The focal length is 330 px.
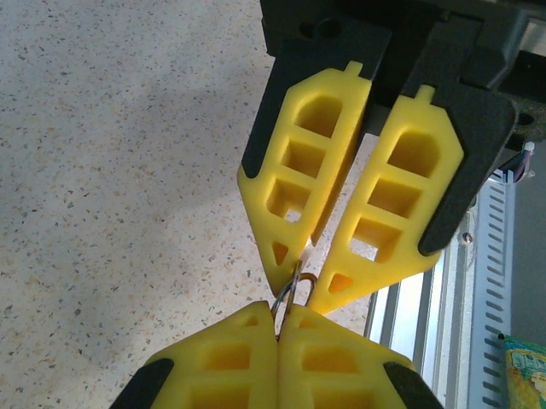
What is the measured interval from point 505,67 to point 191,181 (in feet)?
0.697

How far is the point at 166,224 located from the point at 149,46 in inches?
6.43

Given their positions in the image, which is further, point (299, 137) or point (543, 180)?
point (543, 180)

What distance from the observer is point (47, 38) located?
263 mm

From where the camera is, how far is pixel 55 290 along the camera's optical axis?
202 millimetres

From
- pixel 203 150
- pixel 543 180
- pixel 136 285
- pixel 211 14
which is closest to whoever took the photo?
pixel 136 285

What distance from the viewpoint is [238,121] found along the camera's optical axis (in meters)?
0.283

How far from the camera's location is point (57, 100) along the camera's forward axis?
24.6 cm

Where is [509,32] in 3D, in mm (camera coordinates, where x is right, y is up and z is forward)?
(53, 39, 74)

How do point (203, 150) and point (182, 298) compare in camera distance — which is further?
point (203, 150)

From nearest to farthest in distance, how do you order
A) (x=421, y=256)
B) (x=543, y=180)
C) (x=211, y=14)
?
(x=421, y=256) < (x=211, y=14) < (x=543, y=180)

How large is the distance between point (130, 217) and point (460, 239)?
11.00 inches

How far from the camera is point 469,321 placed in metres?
0.273

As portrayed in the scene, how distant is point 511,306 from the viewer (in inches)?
11.43

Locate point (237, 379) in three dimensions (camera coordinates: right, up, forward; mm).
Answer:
(-6, -30, 56)

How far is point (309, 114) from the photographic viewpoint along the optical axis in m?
0.089

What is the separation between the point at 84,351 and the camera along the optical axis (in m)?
0.195

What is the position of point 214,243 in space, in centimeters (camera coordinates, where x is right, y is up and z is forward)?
(-4.2, -2.8, 24.0)

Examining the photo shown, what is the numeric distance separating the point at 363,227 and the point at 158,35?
0.288 meters

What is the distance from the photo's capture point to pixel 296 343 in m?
0.067

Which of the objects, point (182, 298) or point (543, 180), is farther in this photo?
point (543, 180)

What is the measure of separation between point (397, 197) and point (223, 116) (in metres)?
0.222

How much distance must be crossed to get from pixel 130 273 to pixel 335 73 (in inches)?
7.50
